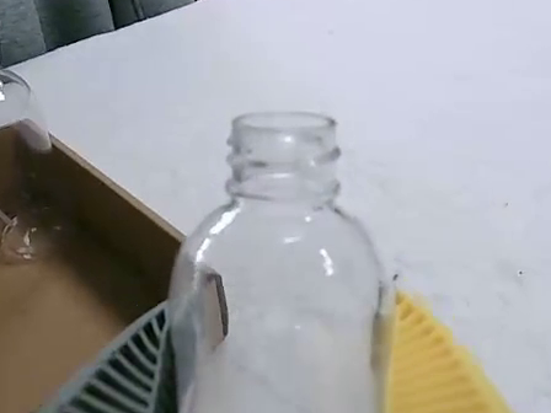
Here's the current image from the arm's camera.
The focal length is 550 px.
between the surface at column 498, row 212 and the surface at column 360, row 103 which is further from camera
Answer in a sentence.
It would be the surface at column 360, row 103.
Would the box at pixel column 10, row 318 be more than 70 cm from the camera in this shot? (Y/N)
N
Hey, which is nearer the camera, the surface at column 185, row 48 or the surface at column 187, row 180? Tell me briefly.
The surface at column 187, row 180, it seems.
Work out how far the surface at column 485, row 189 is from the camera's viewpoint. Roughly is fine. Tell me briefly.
Close to 33 cm.
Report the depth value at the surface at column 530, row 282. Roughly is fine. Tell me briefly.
Close to 28 cm.
